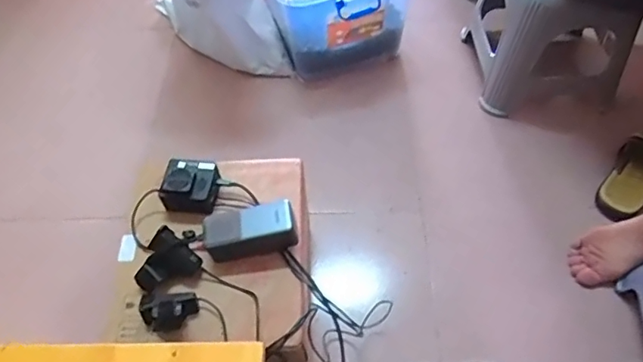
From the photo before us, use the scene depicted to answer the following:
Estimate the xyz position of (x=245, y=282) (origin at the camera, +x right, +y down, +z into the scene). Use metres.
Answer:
(-0.110, 0.146, 0.744)

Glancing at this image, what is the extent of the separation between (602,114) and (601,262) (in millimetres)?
675

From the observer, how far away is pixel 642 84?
1.419 m

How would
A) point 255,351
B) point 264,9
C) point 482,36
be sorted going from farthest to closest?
point 264,9 → point 482,36 → point 255,351

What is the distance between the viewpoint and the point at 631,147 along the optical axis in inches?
41.58

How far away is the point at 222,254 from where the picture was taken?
764 mm

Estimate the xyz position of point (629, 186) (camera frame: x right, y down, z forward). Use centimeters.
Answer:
(61.8, 1.1, 103.2)

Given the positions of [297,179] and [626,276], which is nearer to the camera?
[297,179]

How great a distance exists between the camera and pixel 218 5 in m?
1.206

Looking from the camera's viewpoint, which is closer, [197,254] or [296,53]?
[197,254]

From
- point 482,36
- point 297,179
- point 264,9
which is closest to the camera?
point 297,179

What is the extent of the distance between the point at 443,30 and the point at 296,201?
0.807 metres

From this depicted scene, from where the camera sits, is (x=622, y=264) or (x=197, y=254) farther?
(x=622, y=264)

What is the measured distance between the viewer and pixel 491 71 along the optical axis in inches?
46.90

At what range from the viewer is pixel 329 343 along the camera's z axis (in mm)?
867

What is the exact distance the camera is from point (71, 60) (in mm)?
1289

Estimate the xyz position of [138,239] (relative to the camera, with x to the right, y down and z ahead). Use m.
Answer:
(-0.281, 0.090, 0.789)

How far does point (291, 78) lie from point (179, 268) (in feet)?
2.221

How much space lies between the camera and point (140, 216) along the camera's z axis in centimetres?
81.5

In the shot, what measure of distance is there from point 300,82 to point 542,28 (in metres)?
0.635

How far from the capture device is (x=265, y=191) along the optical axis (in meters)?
0.824

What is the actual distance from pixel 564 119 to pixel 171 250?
1210 mm

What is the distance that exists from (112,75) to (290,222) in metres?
0.816
